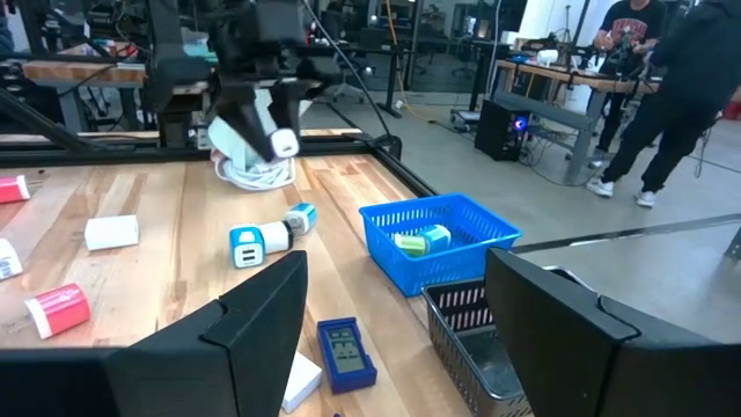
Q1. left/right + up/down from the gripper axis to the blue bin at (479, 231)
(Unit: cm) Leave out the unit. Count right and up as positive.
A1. [12.5, -13.3]

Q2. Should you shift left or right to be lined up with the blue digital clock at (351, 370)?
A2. left

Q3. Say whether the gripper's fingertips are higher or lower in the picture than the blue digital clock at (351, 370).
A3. higher

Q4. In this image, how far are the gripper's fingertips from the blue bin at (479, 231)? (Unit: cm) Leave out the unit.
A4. 37.5

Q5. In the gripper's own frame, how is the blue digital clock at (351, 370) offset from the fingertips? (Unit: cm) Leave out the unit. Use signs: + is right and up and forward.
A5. [-2.5, -16.6, 13.5]

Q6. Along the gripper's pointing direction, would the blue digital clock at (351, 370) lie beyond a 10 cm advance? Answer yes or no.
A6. yes

